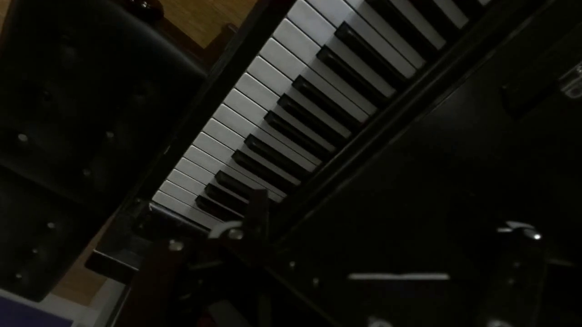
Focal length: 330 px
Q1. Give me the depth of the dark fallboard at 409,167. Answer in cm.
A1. 33.8

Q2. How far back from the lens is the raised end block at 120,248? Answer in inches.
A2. 18.2

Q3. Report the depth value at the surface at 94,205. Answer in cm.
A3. 83.6

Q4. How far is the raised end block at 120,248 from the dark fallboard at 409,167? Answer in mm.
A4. 394

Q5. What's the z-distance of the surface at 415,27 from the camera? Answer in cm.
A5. 33.7

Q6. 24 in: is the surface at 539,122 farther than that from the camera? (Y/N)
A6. N

